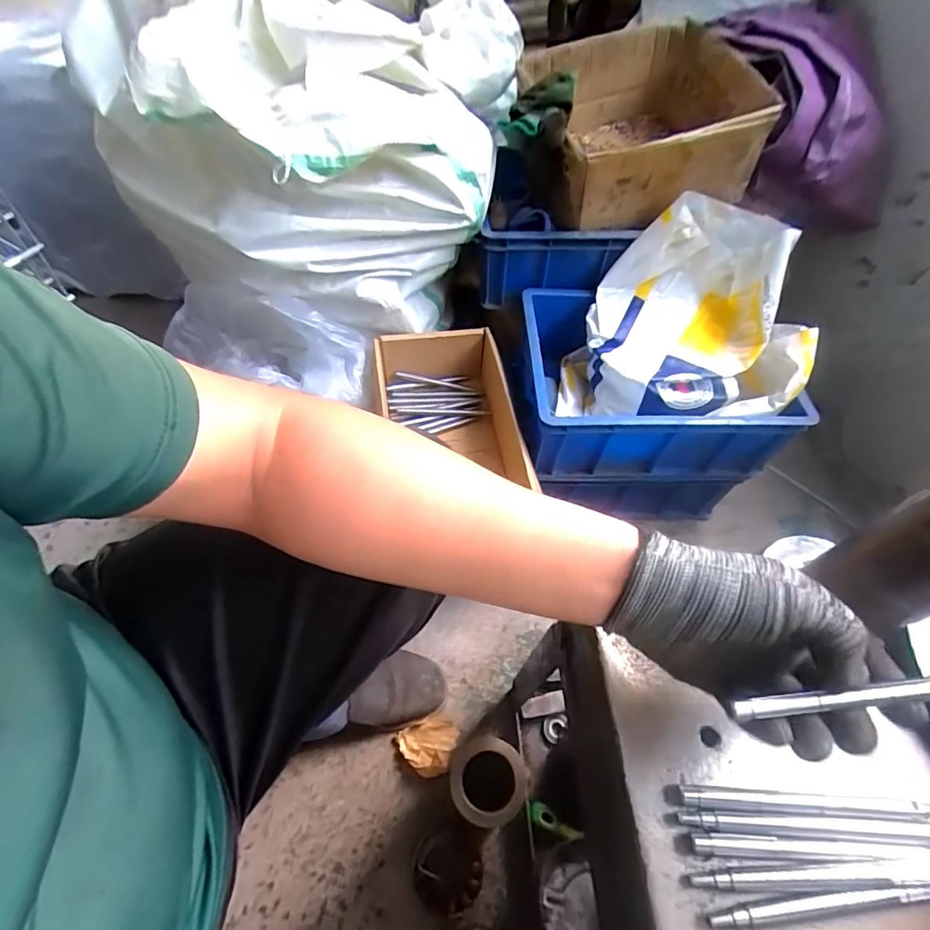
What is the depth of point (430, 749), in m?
0.694
